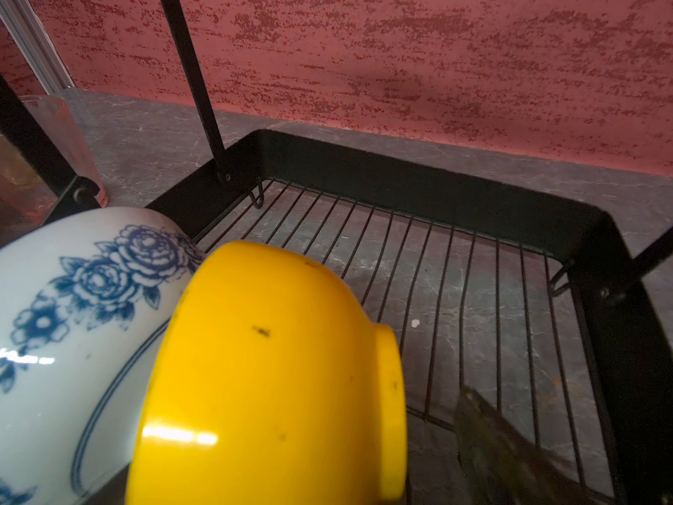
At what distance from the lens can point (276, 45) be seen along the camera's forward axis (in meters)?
0.397

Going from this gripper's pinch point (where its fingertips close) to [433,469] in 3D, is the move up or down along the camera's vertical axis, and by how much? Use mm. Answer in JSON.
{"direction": "down", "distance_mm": 60}

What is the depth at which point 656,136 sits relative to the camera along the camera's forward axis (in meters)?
0.353

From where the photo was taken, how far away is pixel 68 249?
90 millimetres

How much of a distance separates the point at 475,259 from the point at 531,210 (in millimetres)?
57

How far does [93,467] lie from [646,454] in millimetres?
210

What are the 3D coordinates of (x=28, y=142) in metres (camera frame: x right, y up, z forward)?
(-0.126, 0.042, 0.113)

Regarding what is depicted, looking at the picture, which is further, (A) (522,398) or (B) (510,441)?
(A) (522,398)

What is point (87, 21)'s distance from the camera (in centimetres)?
45.0

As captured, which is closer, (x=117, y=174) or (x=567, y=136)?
(x=117, y=174)

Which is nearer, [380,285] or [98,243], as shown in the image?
[98,243]

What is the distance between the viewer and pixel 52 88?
0.521 meters

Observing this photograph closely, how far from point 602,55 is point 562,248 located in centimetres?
25.4

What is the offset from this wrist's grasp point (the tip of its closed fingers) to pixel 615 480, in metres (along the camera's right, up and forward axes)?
(0.129, -0.049, 0.037)

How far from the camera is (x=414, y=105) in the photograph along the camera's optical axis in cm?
40.2

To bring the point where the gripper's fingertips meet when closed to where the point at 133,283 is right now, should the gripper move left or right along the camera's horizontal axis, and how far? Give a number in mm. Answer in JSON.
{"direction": "left", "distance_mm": 66}

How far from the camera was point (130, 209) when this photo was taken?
11.5 centimetres

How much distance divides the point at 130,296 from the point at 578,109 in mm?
487

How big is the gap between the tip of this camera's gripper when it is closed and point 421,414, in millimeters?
100

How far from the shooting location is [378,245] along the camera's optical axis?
26.2 centimetres

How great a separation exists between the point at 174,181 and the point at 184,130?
0.409 ft

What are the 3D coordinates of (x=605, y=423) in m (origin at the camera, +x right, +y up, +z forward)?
(0.135, -0.081, 0.147)

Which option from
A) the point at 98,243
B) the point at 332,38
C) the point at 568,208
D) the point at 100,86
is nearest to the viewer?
the point at 98,243

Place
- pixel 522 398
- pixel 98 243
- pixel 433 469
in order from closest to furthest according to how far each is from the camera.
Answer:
pixel 98 243, pixel 433 469, pixel 522 398

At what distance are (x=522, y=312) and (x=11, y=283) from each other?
0.276m

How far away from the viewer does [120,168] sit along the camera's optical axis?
13.34 inches

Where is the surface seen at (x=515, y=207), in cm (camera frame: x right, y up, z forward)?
(13.8, 3.2, 22.0)
